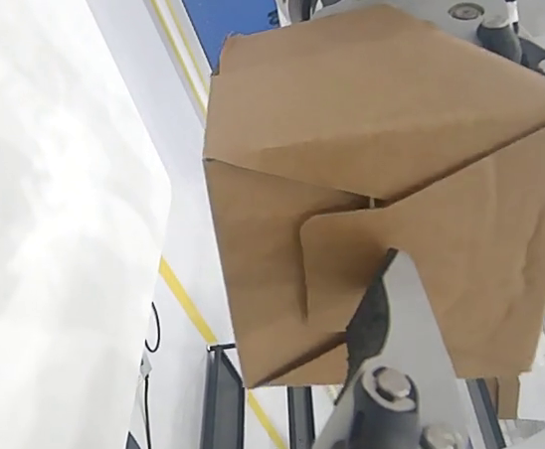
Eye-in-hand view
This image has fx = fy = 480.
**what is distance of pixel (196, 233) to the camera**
The camera is 101.3 inches from pixel (196, 233).

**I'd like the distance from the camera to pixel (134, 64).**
It's 91.6 inches away.

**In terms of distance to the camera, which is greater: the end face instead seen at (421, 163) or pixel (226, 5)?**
The farther one is pixel (226, 5).

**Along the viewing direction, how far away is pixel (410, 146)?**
Approximately 4.7 inches.

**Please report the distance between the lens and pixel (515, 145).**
Approximately 4.8 inches.

